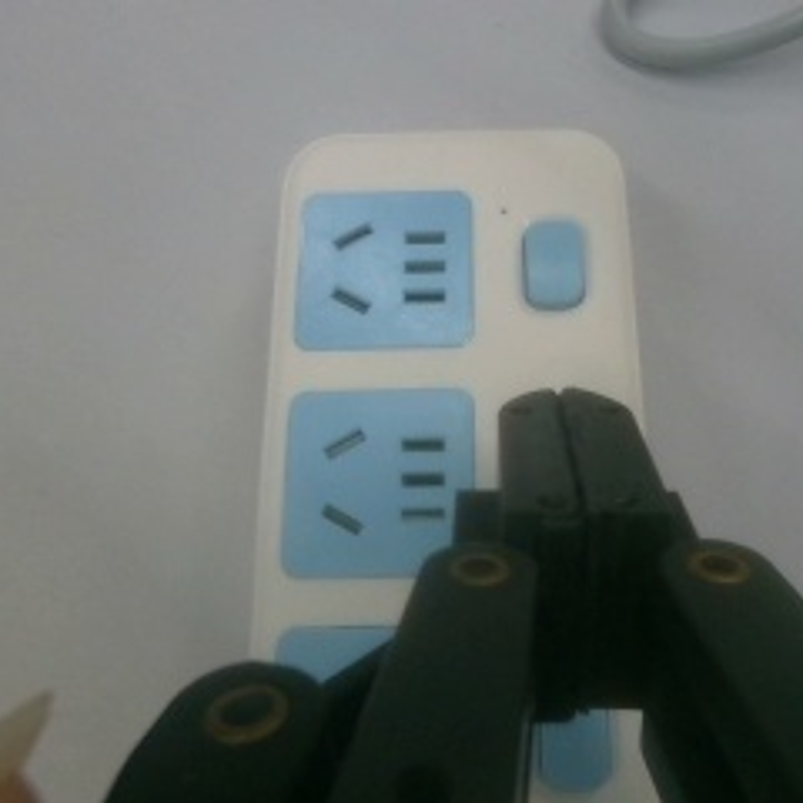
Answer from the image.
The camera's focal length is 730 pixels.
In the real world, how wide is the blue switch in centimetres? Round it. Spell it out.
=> one centimetre
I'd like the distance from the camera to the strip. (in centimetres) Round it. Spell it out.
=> fourteen centimetres
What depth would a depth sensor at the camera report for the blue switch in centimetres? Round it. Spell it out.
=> fourteen centimetres
